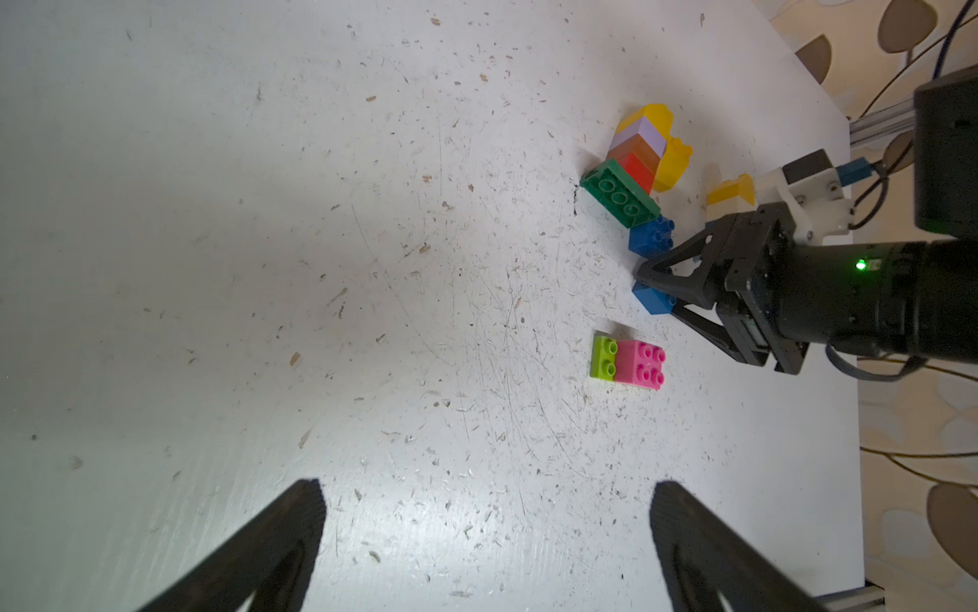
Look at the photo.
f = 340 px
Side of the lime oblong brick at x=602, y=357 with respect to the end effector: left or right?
right
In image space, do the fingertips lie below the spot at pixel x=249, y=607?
no
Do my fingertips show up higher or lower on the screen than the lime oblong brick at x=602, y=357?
lower
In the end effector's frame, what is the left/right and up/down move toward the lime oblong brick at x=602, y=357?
right by 9.3 centimeters, down by 6.9 centimeters
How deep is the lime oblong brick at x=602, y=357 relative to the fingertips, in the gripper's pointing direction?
16.4 centimeters
